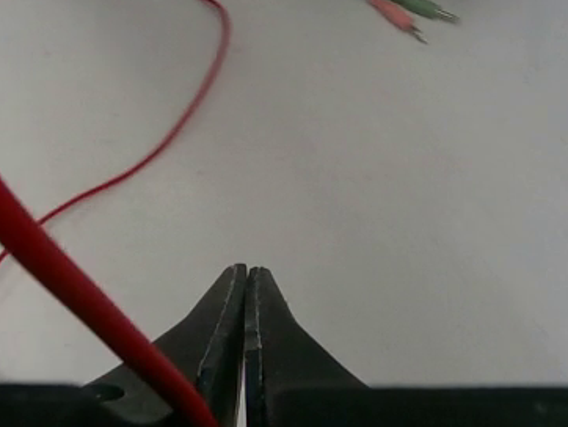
how about the spot at x=173, y=35, is it farther than 900 mm from the camera
A. No
B. Yes
-> A
Less than 200 mm between the lens and the spot at x=300, y=94?
A. No
B. Yes
-> A
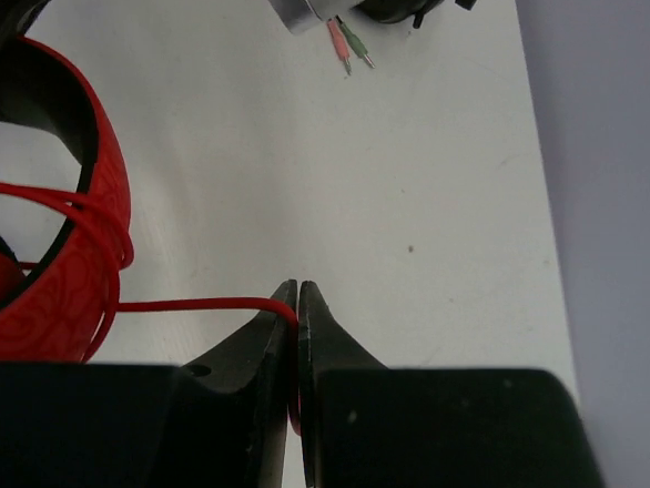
how about the spot at x=378, y=338, is it farther than 550 mm from the camera
A. No
B. Yes
-> A
Less than 600 mm between the lens and the spot at x=220, y=100?
A. No
B. Yes
-> B
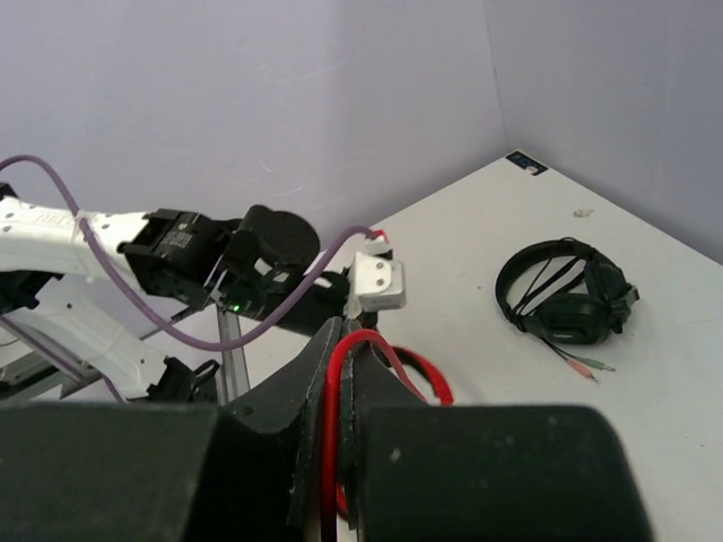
how about the spot at x=682, y=233, is it farther than 900 mm from the camera
A. Yes
B. No
-> B
Less than 270 mm between the lens and the spot at x=528, y=398?
A. Yes
B. No
-> B
